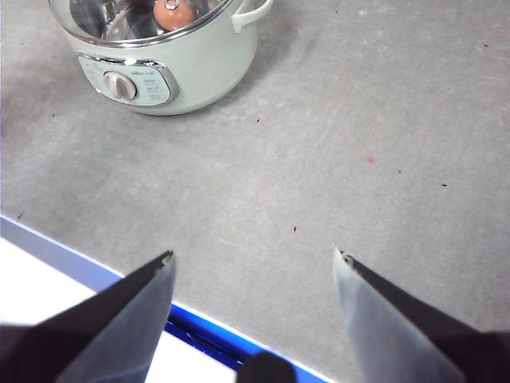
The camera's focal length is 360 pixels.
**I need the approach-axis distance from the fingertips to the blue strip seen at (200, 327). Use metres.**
0.190 metres

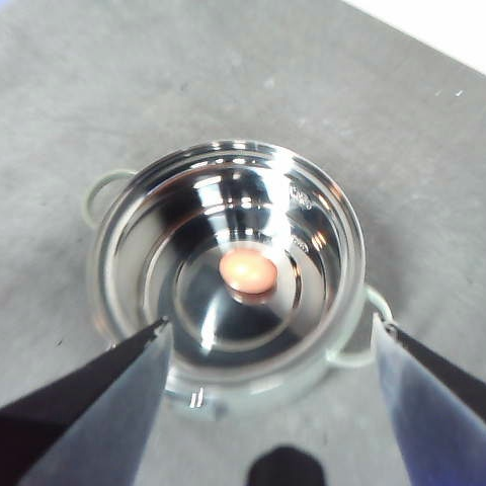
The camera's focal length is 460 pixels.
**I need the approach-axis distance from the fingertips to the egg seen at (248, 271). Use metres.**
0.278 metres

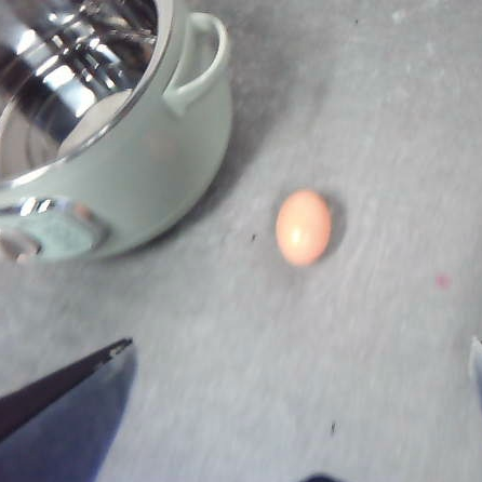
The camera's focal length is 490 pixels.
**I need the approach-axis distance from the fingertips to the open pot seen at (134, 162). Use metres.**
0.218 metres

